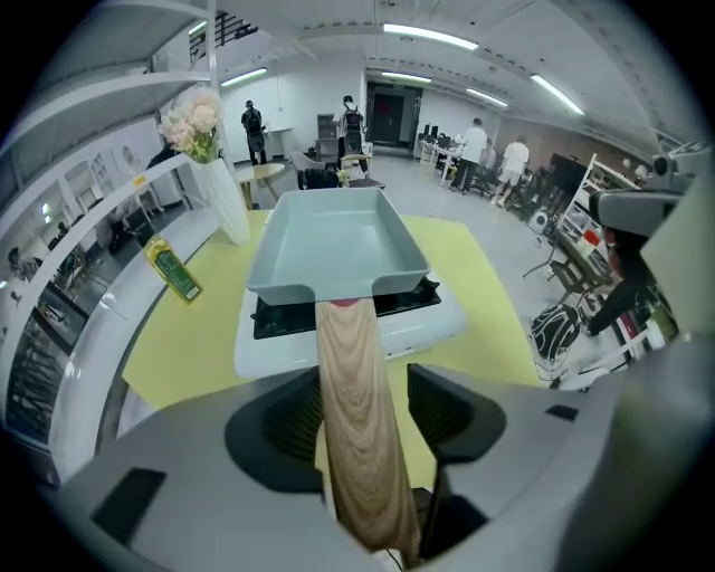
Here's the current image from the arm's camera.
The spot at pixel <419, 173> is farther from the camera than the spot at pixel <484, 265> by 335 cm.
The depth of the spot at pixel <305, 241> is 21 cm.
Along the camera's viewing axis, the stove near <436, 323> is 17 cm out.
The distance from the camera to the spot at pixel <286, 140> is 298 cm.
